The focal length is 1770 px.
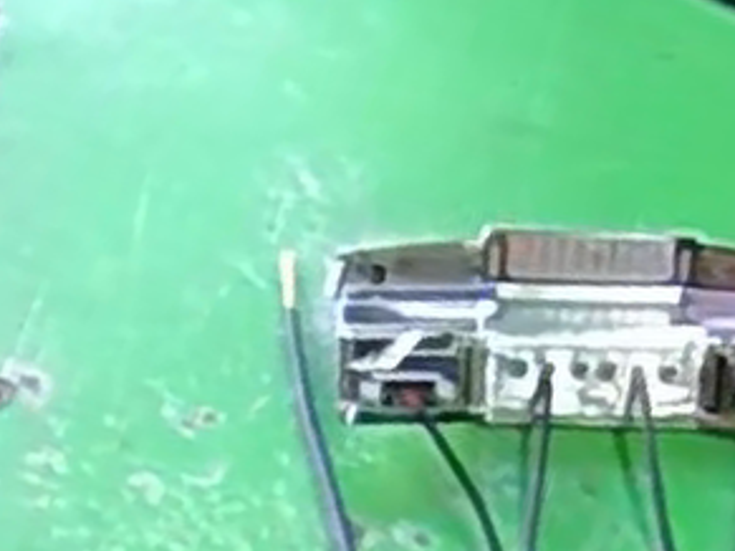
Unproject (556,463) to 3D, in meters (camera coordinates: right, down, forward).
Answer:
(0.035, 0.035, 0.329)

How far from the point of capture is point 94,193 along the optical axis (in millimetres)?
391

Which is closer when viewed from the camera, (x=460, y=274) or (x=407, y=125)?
(x=460, y=274)

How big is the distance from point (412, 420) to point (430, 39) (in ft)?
0.443

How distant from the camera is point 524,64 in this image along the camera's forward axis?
42.3 cm

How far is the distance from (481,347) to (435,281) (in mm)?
19

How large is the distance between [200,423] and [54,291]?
0.049m

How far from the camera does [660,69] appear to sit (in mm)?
422

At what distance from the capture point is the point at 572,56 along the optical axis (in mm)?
427

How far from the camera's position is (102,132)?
0.408m

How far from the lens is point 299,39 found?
43.9 centimetres

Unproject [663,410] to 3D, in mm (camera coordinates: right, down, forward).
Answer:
(56, 26, 337)

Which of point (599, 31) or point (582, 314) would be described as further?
point (599, 31)

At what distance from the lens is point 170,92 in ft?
1.376

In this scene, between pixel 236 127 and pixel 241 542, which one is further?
pixel 236 127

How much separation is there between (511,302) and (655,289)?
1.10 inches

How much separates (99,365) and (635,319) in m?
0.105

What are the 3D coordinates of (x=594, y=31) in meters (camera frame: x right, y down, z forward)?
(0.055, -0.059, 0.434)

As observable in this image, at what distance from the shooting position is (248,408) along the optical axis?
1.117 feet

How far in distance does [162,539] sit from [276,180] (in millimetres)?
104

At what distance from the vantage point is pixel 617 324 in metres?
0.341
